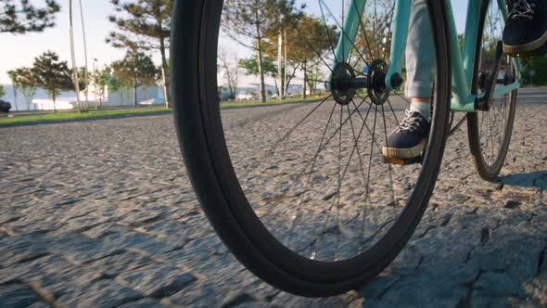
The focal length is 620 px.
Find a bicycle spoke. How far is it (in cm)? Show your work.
Position in the image: (388, 163)
Opposite edges: (382, 105), (394, 205)
Apparent size = √((394 - 382)² + (205 - 105)²) = 101 px
True size ≈ 20.0 cm
Distance = focal length · true size / apparent size = 620 · 20.0 / 101 = 122.8 cm
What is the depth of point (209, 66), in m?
0.745
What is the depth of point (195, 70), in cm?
73.5
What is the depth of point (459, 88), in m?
1.154
